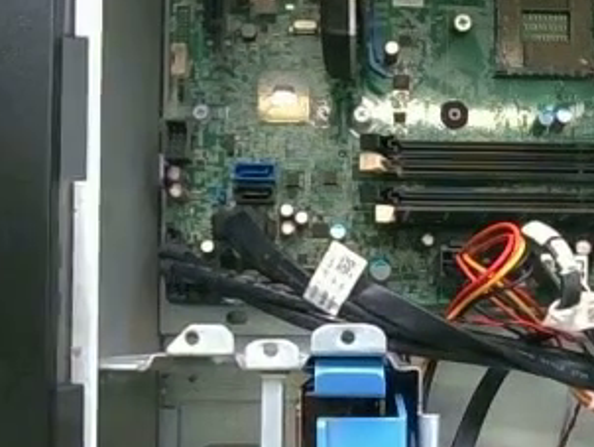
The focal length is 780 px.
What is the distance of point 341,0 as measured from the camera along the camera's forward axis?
10.58 inches

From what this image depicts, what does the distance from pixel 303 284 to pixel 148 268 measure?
7.8 cm

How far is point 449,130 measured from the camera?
32.9cm

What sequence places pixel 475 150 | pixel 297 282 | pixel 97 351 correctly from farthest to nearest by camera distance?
1. pixel 475 150
2. pixel 297 282
3. pixel 97 351

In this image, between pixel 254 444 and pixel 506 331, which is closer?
pixel 506 331

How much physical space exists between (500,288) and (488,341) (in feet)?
0.062

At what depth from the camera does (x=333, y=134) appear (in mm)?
332

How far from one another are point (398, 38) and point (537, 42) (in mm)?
59

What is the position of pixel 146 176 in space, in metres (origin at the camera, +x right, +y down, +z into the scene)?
(-0.056, -0.017, 0.305)

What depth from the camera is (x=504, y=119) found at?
12.93 inches

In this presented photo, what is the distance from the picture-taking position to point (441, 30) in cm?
33.6

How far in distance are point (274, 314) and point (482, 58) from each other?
0.148 meters

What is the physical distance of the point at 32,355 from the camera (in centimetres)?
16.8

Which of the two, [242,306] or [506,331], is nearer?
[506,331]

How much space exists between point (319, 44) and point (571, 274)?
0.149 m

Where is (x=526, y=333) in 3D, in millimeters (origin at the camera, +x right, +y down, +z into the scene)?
(81, 38, 266)

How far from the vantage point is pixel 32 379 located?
167mm

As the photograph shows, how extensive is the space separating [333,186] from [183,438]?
124 millimetres

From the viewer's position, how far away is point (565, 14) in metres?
0.333

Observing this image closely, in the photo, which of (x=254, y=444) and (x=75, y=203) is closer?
(x=75, y=203)

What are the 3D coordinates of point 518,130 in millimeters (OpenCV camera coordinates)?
(93, -39, 327)

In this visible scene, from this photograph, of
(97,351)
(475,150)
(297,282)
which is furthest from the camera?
(475,150)

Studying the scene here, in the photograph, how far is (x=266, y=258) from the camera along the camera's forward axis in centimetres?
26.4
